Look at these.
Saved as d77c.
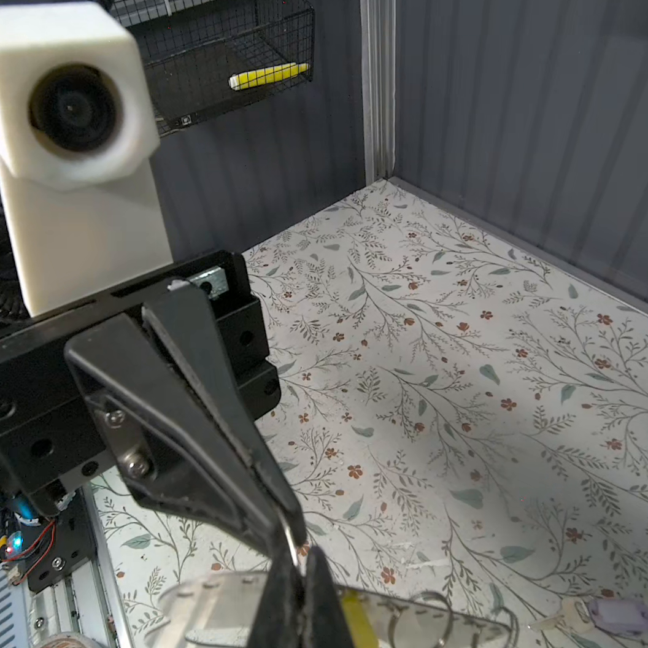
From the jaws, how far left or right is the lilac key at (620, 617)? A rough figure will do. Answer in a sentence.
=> The left-right offset of the lilac key at (620, 617) with respect to the end effector is 11 in right.
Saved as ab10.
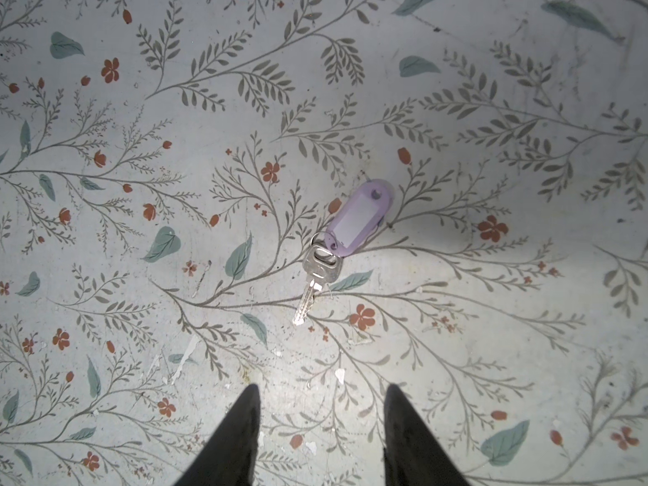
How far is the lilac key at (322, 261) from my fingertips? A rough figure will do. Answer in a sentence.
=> From the fingertips, the distance to the lilac key at (322, 261) comes to 4 in.
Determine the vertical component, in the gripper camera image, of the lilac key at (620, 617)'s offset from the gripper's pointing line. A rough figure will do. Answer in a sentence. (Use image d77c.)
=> For the arm to point straight at the lilac key at (620, 617), its up/down shift in the gripper's own frame is 10 in down.
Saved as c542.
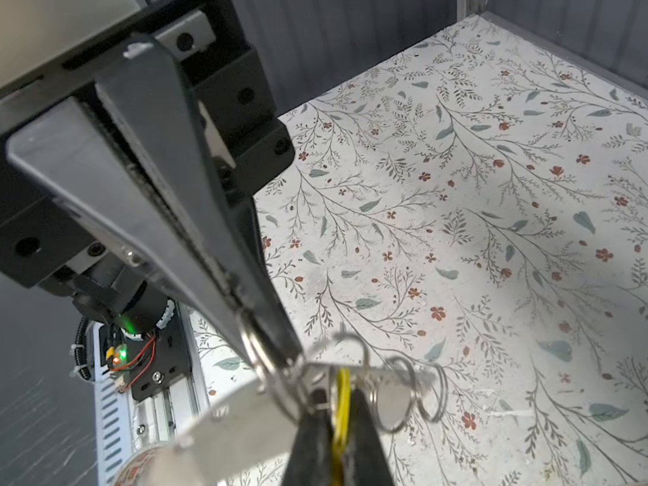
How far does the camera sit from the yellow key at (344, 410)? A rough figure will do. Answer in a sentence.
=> The range from the camera to the yellow key at (344, 410) is 3 in.
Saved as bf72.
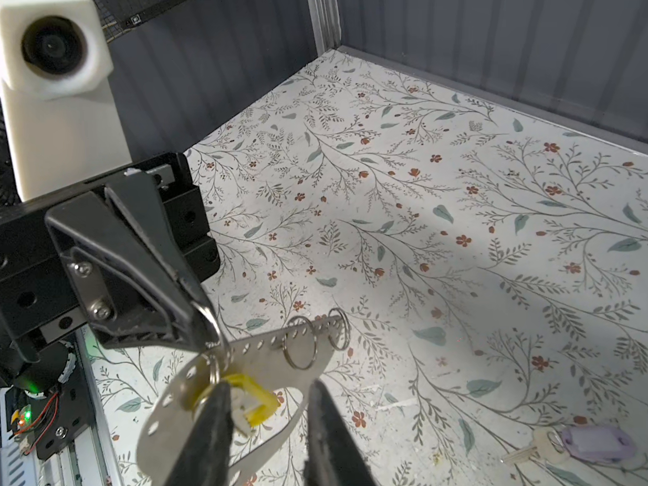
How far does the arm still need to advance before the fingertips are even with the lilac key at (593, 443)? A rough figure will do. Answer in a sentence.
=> In the pointing direction, the distance still to close between the jaws and the lilac key at (593, 443) is 5 in.
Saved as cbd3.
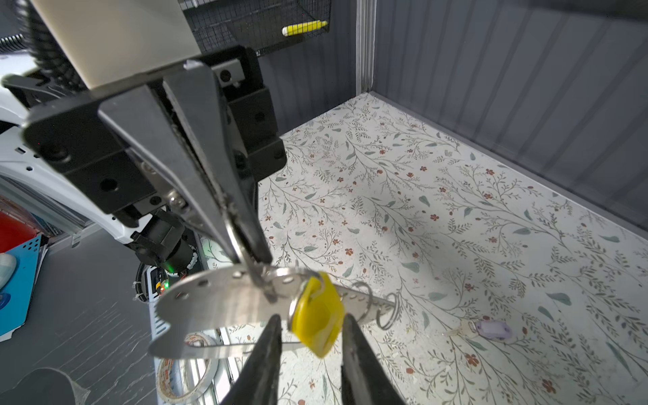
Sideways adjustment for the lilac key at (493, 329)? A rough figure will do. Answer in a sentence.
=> The side-to-side move that centers the gripper on the lilac key at (493, 329) is 11 in right.
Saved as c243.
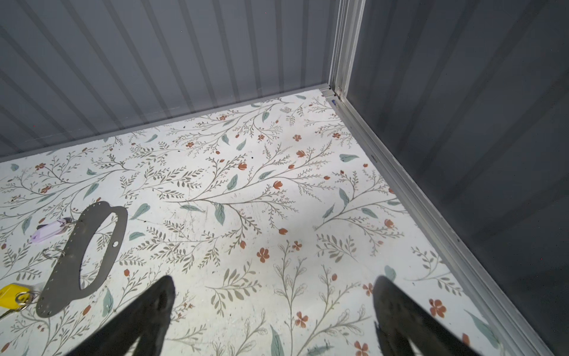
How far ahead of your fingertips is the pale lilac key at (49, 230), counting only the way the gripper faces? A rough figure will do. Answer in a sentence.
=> In the pointing direction, the distance still to close between the jaws and the pale lilac key at (49, 230) is 7 in.
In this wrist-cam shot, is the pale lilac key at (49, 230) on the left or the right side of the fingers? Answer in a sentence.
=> Horizontally, the pale lilac key at (49, 230) is offset from the gripper to the left.
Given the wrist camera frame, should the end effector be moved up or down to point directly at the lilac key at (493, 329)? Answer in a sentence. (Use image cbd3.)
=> As shown by the wrist cam, the gripper reaches the lilac key at (493, 329) in aim by moving down.
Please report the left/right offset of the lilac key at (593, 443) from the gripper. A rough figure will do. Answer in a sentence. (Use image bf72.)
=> Measured left/right from the fingertips, the lilac key at (593, 443) sits 11 in right.
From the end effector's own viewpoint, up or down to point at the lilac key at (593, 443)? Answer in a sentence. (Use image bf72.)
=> In the camera picture, the jaws need to travel toward the lilac key at (593, 443) by going down.
